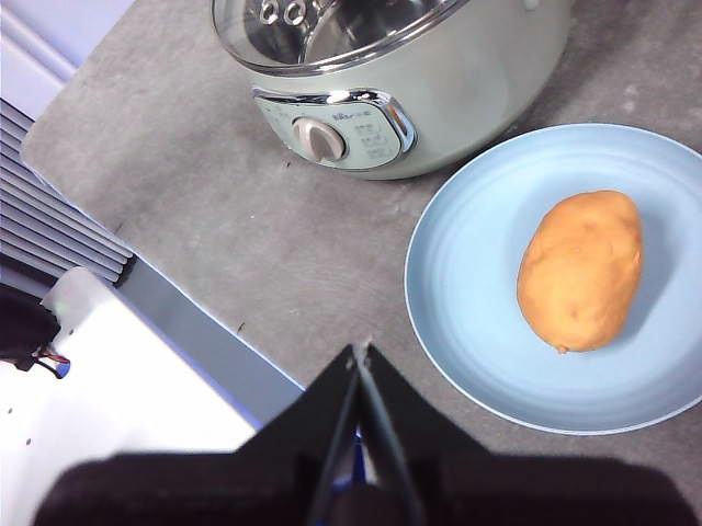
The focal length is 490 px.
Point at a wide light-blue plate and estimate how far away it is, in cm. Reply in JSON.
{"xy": [476, 227], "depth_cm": 35.5}
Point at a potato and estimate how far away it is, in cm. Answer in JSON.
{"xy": [581, 263], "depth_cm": 26.0}
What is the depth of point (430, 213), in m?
0.354
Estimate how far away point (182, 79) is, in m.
0.600
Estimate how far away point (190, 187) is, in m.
0.511
